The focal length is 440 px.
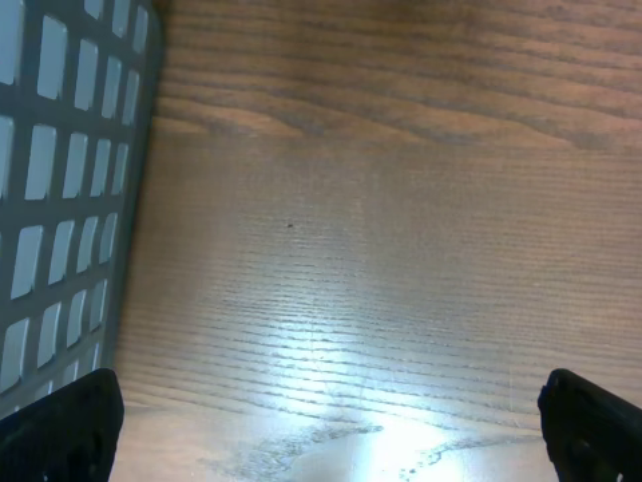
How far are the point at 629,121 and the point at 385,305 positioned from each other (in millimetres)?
180

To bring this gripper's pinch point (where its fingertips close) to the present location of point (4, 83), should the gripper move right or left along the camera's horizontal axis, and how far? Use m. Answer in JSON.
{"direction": "left", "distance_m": 0.098}

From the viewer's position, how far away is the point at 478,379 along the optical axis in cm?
27.2

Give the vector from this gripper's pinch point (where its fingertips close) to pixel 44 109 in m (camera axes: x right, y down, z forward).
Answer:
(-0.100, -0.081, 0.061)

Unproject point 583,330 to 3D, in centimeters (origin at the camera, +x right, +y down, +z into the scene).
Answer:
(16.3, 5.5, 26.4)

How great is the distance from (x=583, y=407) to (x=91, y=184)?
208 millimetres

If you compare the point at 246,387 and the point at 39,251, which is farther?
the point at 246,387

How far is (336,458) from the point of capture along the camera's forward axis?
0.933 ft

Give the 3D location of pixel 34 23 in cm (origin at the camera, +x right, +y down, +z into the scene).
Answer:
(-9.4, -7.1, 14.2)

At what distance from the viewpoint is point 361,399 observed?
0.279 meters

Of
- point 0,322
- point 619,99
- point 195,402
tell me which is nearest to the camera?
point 0,322

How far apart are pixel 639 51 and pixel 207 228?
0.906ft

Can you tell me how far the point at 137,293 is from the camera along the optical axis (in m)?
0.283

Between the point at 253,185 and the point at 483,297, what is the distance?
15.8 centimetres

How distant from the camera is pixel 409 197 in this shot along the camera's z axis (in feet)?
0.867

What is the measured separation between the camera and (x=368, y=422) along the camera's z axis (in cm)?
28.1

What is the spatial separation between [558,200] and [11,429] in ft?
0.900

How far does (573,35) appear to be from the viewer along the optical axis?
248 mm

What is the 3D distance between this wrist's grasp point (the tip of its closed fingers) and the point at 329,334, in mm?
183

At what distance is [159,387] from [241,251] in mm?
108

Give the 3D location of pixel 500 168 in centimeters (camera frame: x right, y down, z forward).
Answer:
(10.8, -4.4, 25.8)

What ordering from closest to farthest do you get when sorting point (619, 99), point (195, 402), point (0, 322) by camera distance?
point (0, 322) < point (619, 99) < point (195, 402)

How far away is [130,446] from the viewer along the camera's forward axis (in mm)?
294

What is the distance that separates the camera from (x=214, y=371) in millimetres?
285

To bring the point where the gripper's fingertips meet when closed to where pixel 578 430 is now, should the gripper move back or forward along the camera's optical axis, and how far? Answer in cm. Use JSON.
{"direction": "back", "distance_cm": 1.9}

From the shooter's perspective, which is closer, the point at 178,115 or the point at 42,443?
the point at 42,443

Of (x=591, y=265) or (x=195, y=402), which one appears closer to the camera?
(x=591, y=265)
